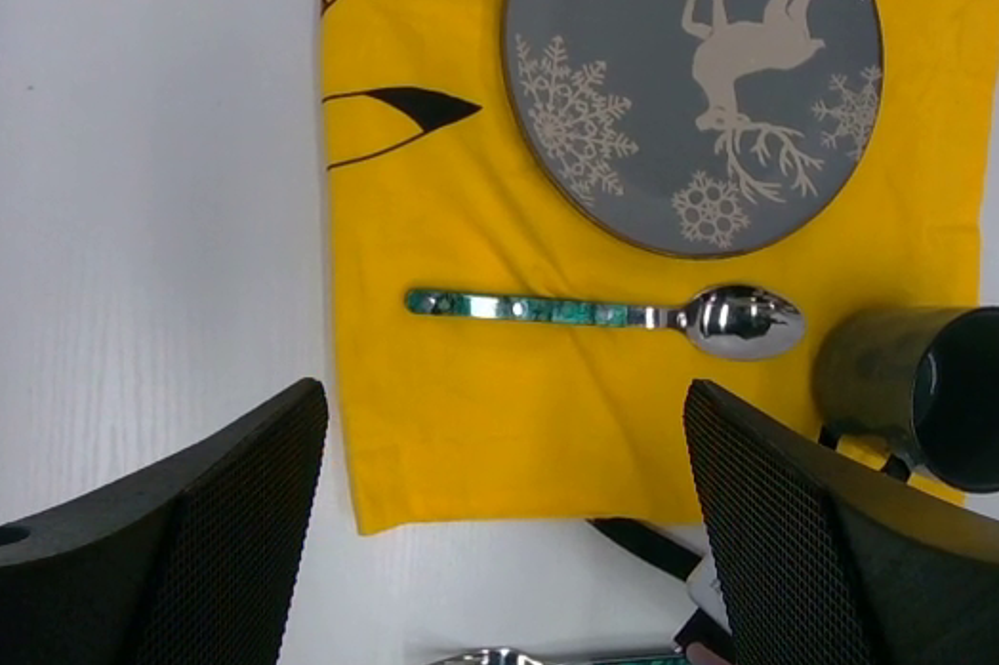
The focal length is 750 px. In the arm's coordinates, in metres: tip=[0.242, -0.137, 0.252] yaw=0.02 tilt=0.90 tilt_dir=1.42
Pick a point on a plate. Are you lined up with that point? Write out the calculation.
Plate: pixel (694, 46)
Going straight down, the gripper lands at: (413, 350)
Offset right in the image: about 0.149 m
Offset up in the image: about 0.161 m
Image right, in the arm's axes = (cos(yaw), sin(yaw)) = (cos(0.02), sin(0.02)) = (1.000, 0.020)
Image up, in the arm's axes = (-sin(yaw), cos(yaw)) = (-0.020, 1.000)
Move = offset right * image right + offset up * image up = 0.149 * (1.000, 0.020) + 0.161 * (-0.020, 1.000) = (0.146, 0.164) m
Target = tip + move = (0.242, -0.137) + (0.146, 0.164) = (0.388, 0.027) m
Length of the move = sqrt(0.146^2 + 0.164^2) = 0.220 m
Lined up (within 0.02 m)? 0.220 >= 0.02, so no
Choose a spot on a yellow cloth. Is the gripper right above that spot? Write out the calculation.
Yellow cloth: pixel (473, 418)
Going straight down, the gripper lands at: (413, 350)
Offset right in the image: about 0.031 m
Offset up in the image: about -0.036 m
Image right, in the arm's axes = (cos(yaw), sin(yaw)) = (cos(0.02), sin(0.02)) = (1.000, 0.020)
Image up, in the arm's axes = (-sin(yaw), cos(yaw)) = (-0.020, 1.000)
Move = offset right * image right + offset up * image up = 0.031 * (1.000, 0.020) + (-0.036) * (-0.020, 1.000) = (0.032, -0.035) m
Target = tip + move = (0.242, -0.137) + (0.032, -0.035) = (0.274, -0.172) m
Length of the move = sqrt(0.032^2 + (-0.035)^2) = 0.047 m
Lined up (within 0.02 m)? 0.047 >= 0.02, so no
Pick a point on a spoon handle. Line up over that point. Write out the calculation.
Spoon handle: pixel (546, 309)
Going straight down, the gripper lands at: (413, 350)
Offset right in the image: about 0.067 m
Offset up in the image: about 0.020 m
Image right, in the arm's axes = (cos(yaw), sin(yaw)) = (cos(0.02), sin(0.02)) = (1.000, 0.020)
Image up, in the arm's axes = (-sin(yaw), cos(yaw)) = (-0.020, 1.000)
Move = offset right * image right + offset up * image up = 0.067 * (1.000, 0.020) + 0.020 * (-0.020, 1.000) = (0.067, 0.021) m
Target = tip + move = (0.242, -0.137) + (0.067, 0.021) = (0.309, -0.116) m
Length of the move = sqrt(0.067^2 + 0.021^2) = 0.070 m
Lined up before moving (within 0.02 m)? 0.070 >= 0.02, so no
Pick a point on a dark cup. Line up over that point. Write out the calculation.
Dark cup: pixel (958, 385)
Going straight down, the gripper lands at: (413, 350)
Offset right in the image: about 0.306 m
Offset up in the image: about -0.023 m
Image right, in the arm's axes = (cos(yaw), sin(yaw)) = (cos(0.02), sin(0.02)) = (1.000, 0.020)
Image up, in the arm's axes = (-sin(yaw), cos(yaw)) = (-0.020, 1.000)
Move = offset right * image right + offset up * image up = 0.306 * (1.000, 0.020) + (-0.023) * (-0.020, 1.000) = (0.306, -0.017) m
Target = tip + move = (0.242, -0.137) + (0.306, -0.017) = (0.548, -0.154) m
Length of the move = sqrt(0.306^2 + (-0.017)^2) = 0.306 m
Lined up before moving (within 0.02 m)? 0.306 >= 0.02, so no
